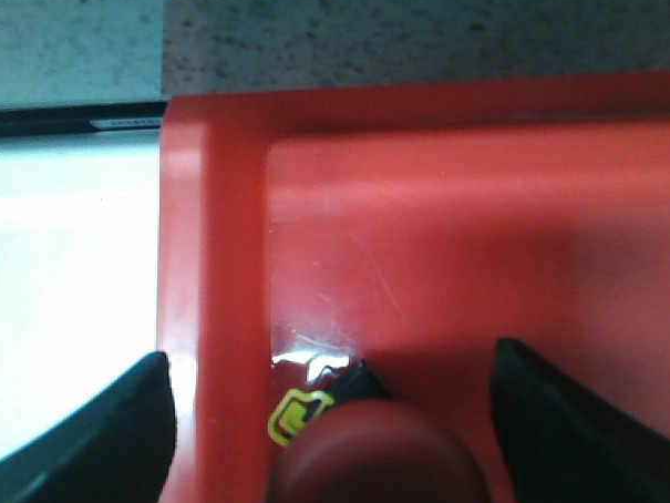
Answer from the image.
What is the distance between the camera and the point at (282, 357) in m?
0.168 metres.
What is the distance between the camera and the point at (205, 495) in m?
0.139 metres.
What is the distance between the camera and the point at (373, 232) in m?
0.172 metres.
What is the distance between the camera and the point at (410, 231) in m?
0.172 metres.
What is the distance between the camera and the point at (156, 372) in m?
0.101 metres.
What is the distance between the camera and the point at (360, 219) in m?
0.173 metres.
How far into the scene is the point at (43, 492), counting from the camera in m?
0.067 metres.
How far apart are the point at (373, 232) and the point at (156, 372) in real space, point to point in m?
0.089 metres.
